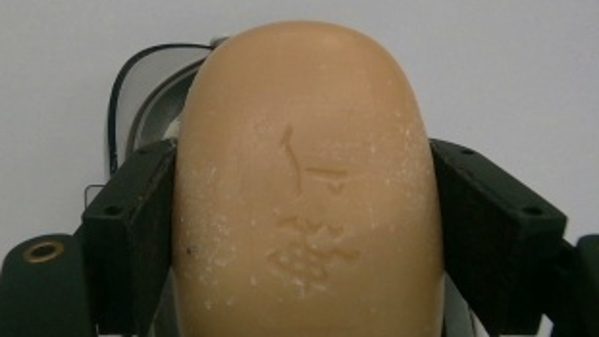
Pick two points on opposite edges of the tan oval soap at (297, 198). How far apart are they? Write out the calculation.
Actual span ≈ 5.1 cm
Edges: (176, 198), (436, 198)
Span in pixels = 436 − 176 = 260 px
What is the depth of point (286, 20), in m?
0.213
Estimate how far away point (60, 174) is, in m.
0.172
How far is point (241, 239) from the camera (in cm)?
7.4
